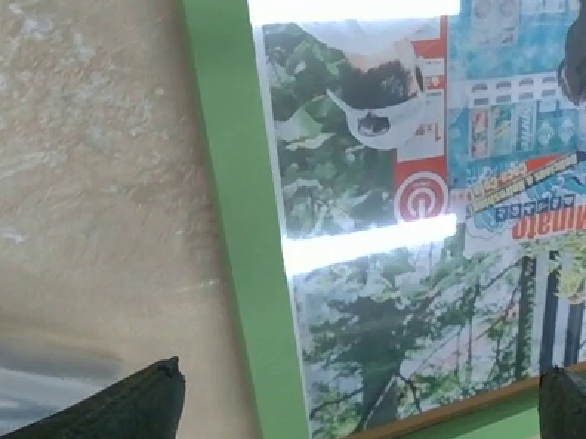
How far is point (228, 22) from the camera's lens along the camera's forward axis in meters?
0.228

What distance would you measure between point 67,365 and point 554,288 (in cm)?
23.7

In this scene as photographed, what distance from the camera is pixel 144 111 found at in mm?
246

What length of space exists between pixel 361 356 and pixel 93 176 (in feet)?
0.474

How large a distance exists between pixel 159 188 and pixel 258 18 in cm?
7.4

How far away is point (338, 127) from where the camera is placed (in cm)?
26.5

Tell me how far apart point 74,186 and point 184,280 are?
0.181 ft

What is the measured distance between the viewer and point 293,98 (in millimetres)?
257

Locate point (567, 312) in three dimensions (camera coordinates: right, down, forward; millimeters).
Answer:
(152, 51, 331)

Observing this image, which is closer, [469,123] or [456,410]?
[469,123]

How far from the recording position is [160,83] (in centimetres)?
24.4

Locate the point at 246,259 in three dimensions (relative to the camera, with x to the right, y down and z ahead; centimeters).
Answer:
(-1.7, 1.6, 25.6)

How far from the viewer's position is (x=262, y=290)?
0.260 metres

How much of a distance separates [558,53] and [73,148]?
0.675ft

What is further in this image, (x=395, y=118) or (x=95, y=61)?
(x=395, y=118)

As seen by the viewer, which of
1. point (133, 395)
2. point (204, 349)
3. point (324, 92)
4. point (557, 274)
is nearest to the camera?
point (133, 395)

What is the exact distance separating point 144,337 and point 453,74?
171 millimetres

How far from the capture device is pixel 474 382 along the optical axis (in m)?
0.330

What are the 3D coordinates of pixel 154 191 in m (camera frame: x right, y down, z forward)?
(-0.051, -0.010, 0.256)

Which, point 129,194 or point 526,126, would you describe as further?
point 526,126

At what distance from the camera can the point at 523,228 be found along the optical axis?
1.000ft

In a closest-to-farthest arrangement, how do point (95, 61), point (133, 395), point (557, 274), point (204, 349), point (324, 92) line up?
point (133, 395), point (95, 61), point (324, 92), point (204, 349), point (557, 274)

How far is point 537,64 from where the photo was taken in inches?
10.91
